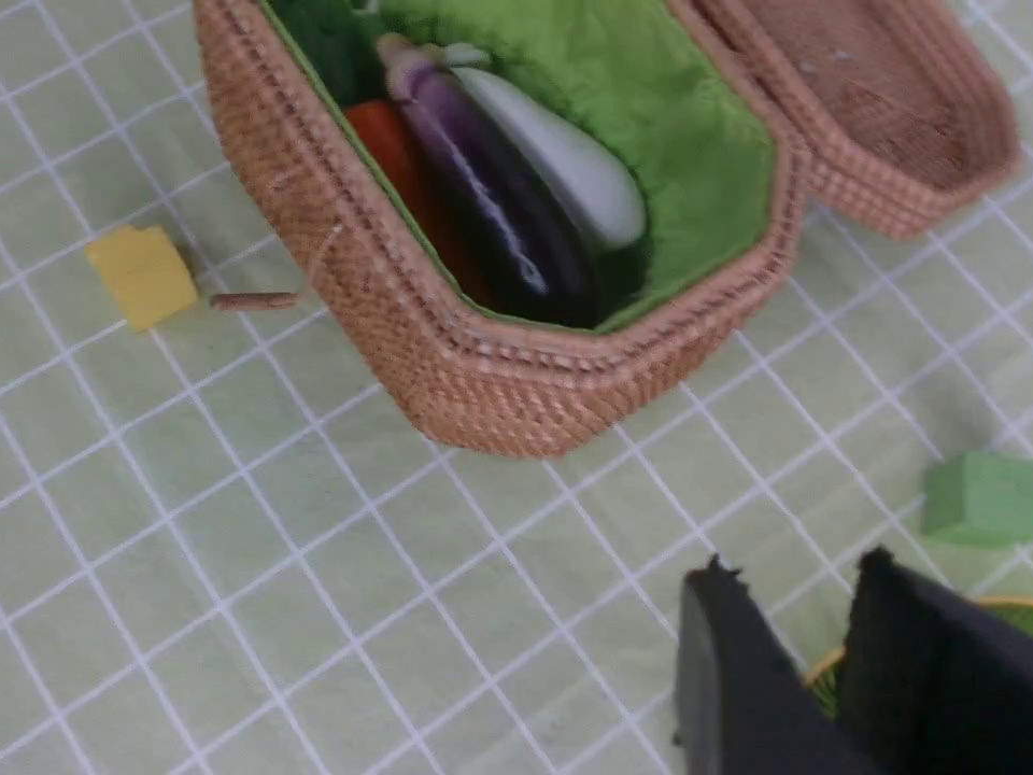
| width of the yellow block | 0.036 m. |
